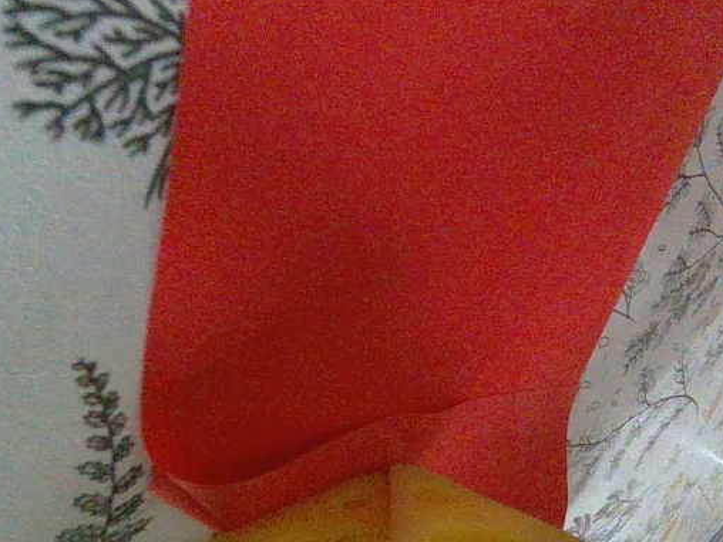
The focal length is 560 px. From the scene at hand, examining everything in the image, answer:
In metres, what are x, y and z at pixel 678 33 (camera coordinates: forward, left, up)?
(0.096, -0.056, 0.042)

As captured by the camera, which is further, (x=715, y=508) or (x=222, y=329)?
(x=715, y=508)

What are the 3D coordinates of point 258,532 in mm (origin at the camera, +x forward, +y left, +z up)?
(69, 13, -33)

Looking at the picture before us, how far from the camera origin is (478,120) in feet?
0.239

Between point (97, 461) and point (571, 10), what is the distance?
0.080 m

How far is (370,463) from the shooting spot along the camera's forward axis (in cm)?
8.6

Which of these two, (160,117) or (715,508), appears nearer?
(160,117)

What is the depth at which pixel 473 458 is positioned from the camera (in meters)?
0.105

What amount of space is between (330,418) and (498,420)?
0.044m

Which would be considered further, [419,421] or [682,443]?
[682,443]

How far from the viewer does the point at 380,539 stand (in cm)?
6.7

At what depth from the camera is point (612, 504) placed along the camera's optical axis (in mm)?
201

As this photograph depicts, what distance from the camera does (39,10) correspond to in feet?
0.132

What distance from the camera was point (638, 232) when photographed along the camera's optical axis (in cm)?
11.5

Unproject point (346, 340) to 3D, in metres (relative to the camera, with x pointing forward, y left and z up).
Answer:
(0.073, 0.002, -0.009)

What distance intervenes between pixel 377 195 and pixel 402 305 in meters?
0.017

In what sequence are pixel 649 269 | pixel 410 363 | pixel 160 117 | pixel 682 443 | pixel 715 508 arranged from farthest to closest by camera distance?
1. pixel 715 508
2. pixel 682 443
3. pixel 649 269
4. pixel 410 363
5. pixel 160 117

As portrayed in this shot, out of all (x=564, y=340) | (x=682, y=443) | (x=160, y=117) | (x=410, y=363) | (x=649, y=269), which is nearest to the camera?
(x=160, y=117)

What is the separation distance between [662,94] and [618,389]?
86 mm

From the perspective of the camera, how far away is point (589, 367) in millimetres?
133

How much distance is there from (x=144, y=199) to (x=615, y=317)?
0.116 meters

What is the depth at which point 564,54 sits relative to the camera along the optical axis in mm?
78

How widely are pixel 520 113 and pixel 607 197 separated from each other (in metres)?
0.035
